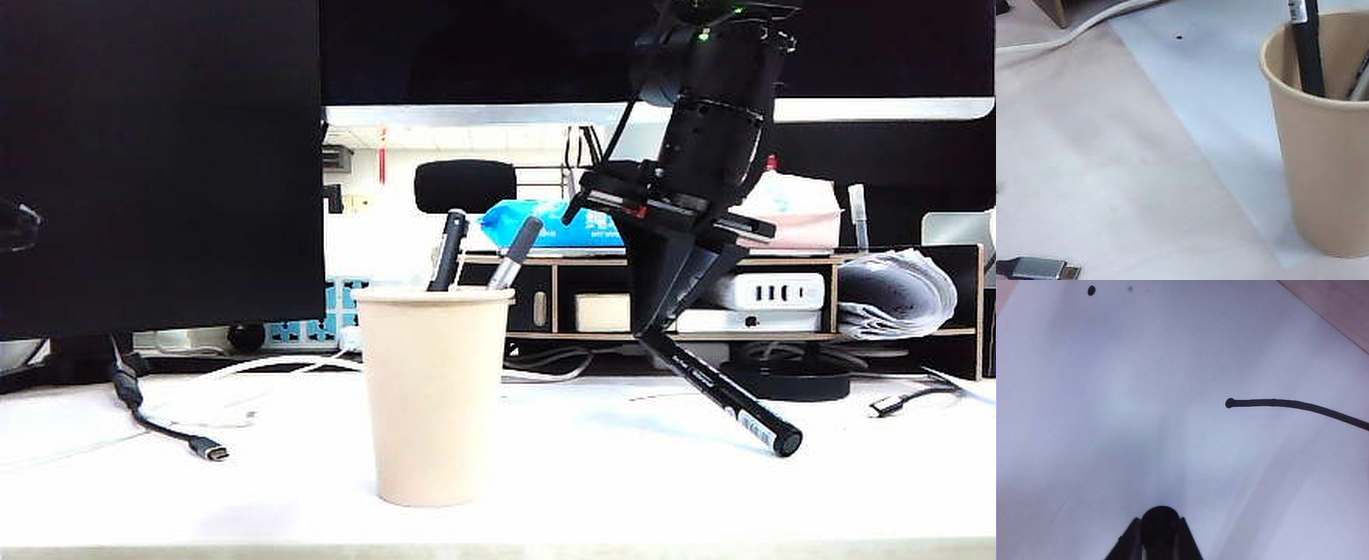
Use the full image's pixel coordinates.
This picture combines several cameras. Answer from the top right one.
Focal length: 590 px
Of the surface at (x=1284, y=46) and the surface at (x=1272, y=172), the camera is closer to the surface at (x=1284, y=46).
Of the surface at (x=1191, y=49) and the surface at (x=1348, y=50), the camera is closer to the surface at (x=1348, y=50).
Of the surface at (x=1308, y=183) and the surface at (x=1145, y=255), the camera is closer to the surface at (x=1308, y=183).
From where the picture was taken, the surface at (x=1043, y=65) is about 0.441 m away.
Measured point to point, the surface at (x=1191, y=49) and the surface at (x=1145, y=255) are 0.195 m apart.
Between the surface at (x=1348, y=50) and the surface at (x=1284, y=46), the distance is 0.033 m.
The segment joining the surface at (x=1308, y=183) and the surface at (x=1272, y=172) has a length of 0.072 m.
